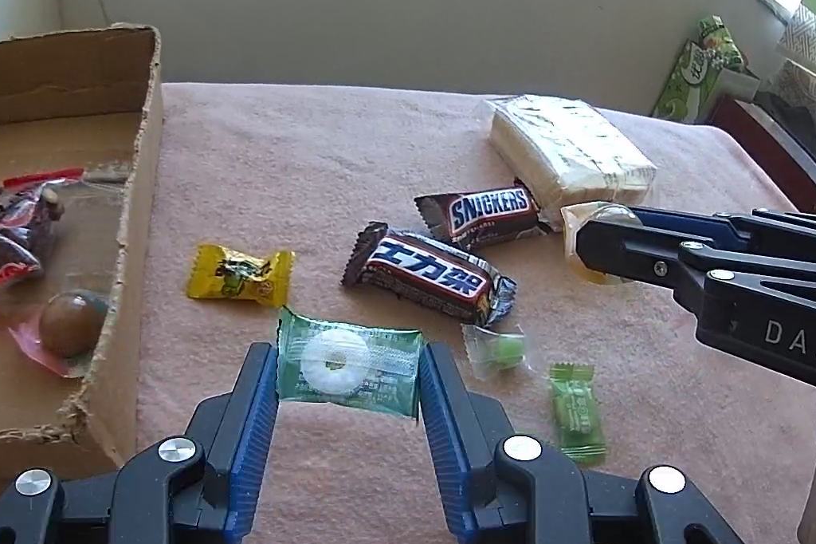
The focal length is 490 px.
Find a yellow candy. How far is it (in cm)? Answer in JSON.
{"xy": [239, 272], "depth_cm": 21.8}
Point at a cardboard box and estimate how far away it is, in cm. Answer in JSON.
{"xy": [120, 274], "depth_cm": 13.8}
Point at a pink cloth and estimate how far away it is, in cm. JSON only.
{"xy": [327, 147], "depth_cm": 30.8}
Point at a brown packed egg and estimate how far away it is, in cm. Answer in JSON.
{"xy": [68, 324], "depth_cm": 17.1}
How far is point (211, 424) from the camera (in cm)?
8.8
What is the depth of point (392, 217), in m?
0.271
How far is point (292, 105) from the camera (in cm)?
33.7
